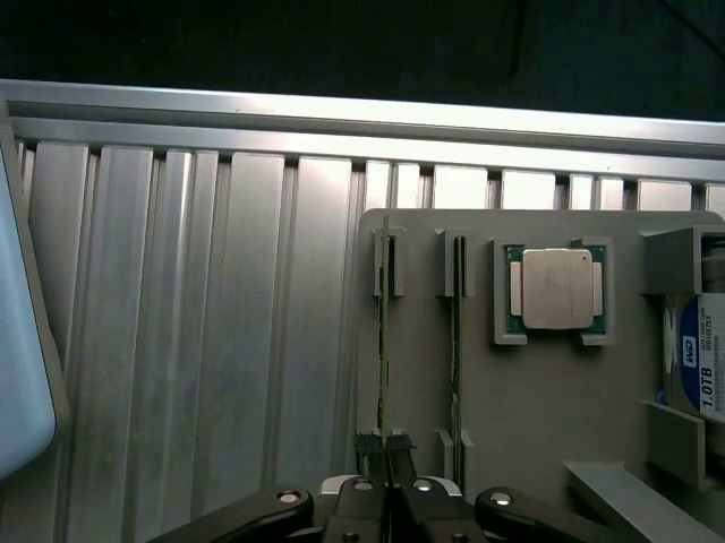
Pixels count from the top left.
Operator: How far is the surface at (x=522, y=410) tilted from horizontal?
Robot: 1 deg
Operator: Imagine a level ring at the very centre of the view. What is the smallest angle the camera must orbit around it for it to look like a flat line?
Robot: 87 deg
